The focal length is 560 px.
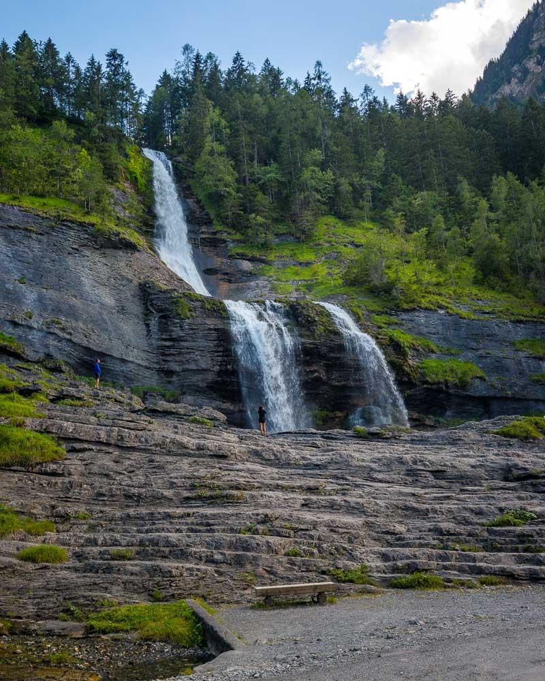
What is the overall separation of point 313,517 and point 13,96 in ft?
195

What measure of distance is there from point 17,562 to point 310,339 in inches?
1042

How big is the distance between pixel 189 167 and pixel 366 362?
141 ft

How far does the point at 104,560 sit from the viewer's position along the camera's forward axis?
505 inches

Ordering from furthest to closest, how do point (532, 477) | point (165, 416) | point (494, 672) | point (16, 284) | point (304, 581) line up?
point (16, 284) > point (165, 416) > point (532, 477) > point (304, 581) > point (494, 672)

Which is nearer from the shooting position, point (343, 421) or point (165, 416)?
point (165, 416)

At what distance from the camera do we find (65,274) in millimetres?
34438

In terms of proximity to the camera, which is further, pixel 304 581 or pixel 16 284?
pixel 16 284

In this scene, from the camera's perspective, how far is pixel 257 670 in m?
7.48

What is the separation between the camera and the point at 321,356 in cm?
3675

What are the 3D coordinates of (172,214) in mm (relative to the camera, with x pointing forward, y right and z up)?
(58375, -10498, 13202)

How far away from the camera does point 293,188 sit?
6800 centimetres

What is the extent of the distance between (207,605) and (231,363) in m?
24.0

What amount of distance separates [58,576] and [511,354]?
3731 centimetres

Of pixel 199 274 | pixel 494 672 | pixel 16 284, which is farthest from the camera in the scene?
pixel 199 274

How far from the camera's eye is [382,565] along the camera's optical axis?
44.2 ft

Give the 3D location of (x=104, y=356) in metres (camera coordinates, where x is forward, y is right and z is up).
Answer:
(31.92, -9.59, -0.91)

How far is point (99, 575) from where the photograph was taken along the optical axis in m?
12.1

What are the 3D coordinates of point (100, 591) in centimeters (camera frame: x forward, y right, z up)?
(1139, -351, -512)

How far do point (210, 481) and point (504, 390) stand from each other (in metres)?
28.9

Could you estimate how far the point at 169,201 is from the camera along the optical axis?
6041cm

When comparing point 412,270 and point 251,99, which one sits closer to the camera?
point 412,270

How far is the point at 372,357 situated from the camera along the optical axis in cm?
3778
